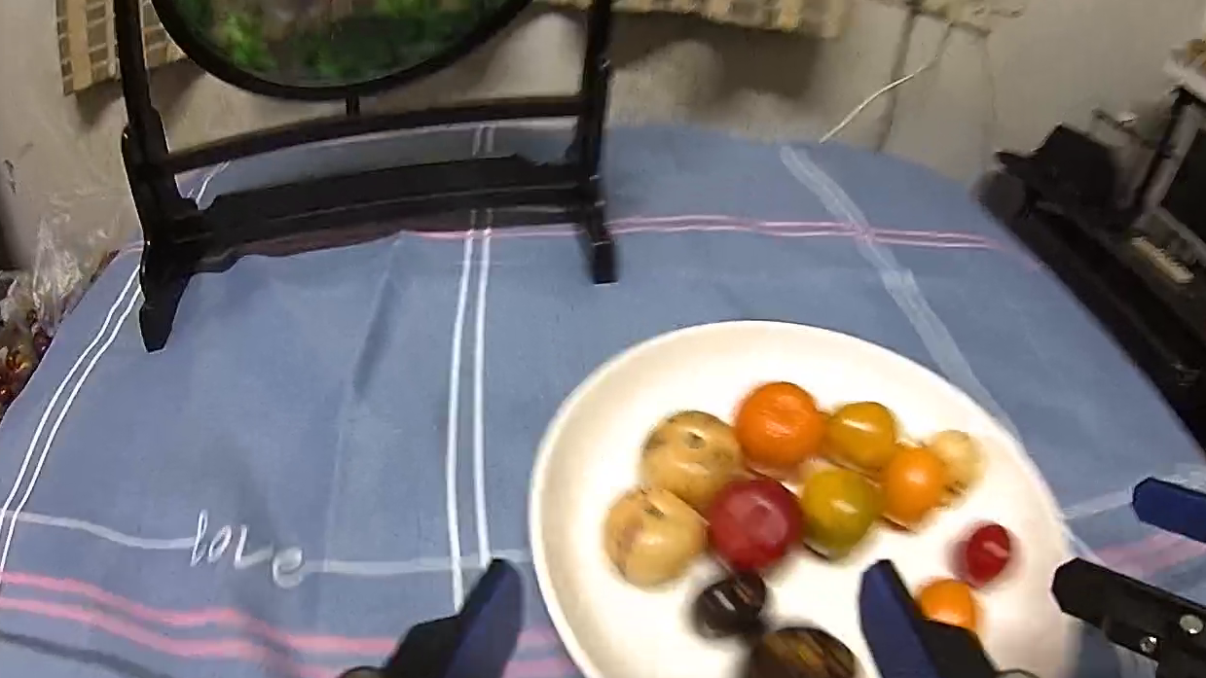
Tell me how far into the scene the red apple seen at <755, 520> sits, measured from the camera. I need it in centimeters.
23 cm, roughly.
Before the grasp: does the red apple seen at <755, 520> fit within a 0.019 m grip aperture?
Nope
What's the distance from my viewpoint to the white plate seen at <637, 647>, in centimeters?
I'd say 21 cm.
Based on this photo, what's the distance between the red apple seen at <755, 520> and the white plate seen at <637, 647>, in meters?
It comes to 0.07 m.
